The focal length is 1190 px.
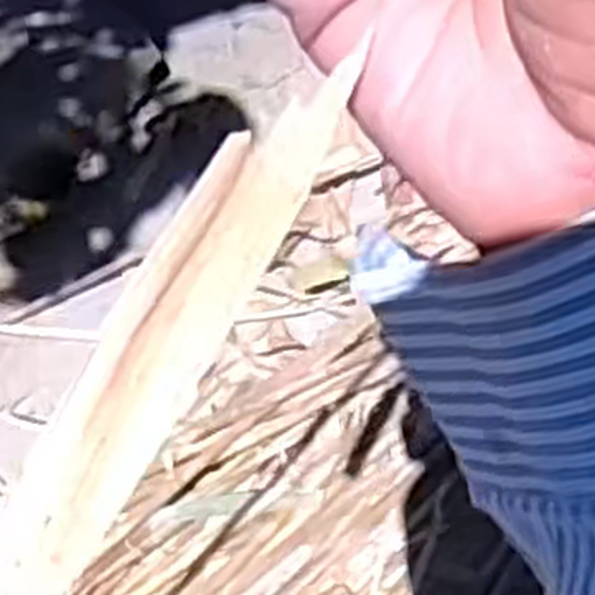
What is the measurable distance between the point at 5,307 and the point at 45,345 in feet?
0.236

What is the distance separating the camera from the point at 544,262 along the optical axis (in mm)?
222

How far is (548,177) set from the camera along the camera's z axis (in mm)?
211

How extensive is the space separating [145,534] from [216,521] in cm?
6.8

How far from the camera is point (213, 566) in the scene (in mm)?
1032

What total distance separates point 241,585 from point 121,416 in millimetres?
853

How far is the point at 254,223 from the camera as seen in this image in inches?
8.45

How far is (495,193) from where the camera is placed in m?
0.216

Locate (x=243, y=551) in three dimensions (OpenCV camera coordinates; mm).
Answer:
(-48, 224, 1038)

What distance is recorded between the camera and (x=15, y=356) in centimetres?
124.3

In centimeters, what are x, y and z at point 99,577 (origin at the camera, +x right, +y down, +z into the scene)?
(-17.3, 24.5, 101.9)

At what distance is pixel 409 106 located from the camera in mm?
222

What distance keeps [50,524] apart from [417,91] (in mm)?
101

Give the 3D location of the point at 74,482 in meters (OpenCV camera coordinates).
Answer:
(-0.036, 0.030, 0.189)

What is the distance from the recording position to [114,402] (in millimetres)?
197

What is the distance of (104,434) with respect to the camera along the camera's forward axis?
194 millimetres
